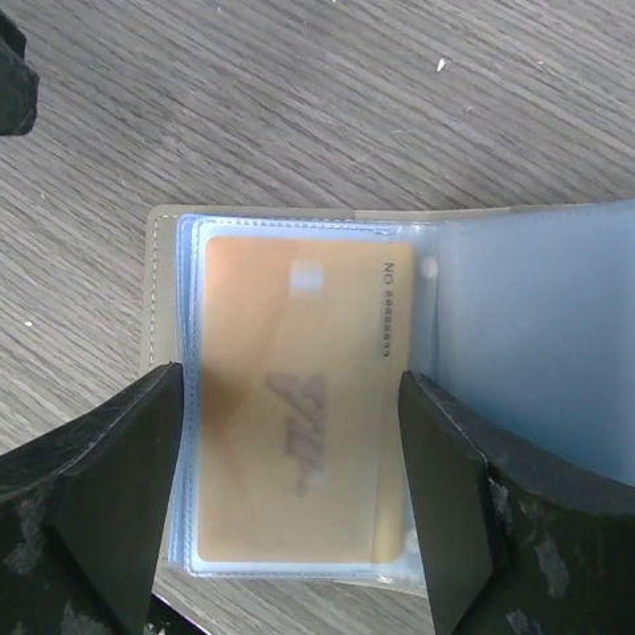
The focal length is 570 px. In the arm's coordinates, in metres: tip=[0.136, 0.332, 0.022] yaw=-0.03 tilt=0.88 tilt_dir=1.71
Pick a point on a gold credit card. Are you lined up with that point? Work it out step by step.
Gold credit card: at (308, 298)
Spot straight below the gripper: (286, 384)
Error right in the image ≈ 0.005 m
Error up in the image ≈ 0.022 m
Image right, in the arm's axes = (cos(yaw), sin(yaw)) = (cos(-0.03), sin(-0.03)) = (1.000, -0.030)
Image up, in the arm's axes = (-sin(yaw), cos(yaw)) = (0.030, 1.000)
Move = error right × image right + error up × image up = 0.005 × (1.000, -0.030) + 0.022 × (0.030, 1.000) = (0.006, 0.022) m
New position = tip + move = (0.136, 0.332) + (0.006, 0.022) = (0.142, 0.354) m
Length of the move = √(0.006² + 0.022²) = 0.023 m
Lined up (within 0.02 m)? 0.023 ≥ 0.02, so no
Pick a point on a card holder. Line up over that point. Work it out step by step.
Card holder: at (511, 304)
Spot straight below the gripper: (286, 384)
Error right in the image ≈ 0.052 m
Error up in the image ≈ 0.021 m
Image right, in the arm's axes = (cos(yaw), sin(yaw)) = (cos(-0.03), sin(-0.03)) = (1.000, -0.030)
Image up, in the arm's axes = (-sin(yaw), cos(yaw)) = (0.030, 1.000)
Move = error right × image right + error up × image up = 0.052 × (1.000, -0.030) + 0.021 × (0.030, 1.000) = (0.053, 0.019) m
New position = tip + move = (0.136, 0.332) + (0.053, 0.019) = (0.189, 0.351) m
Length of the move = √(0.053² + 0.019²) = 0.056 m
Already lined up (within 0.02 m)? 0.056 ≥ 0.02, so no
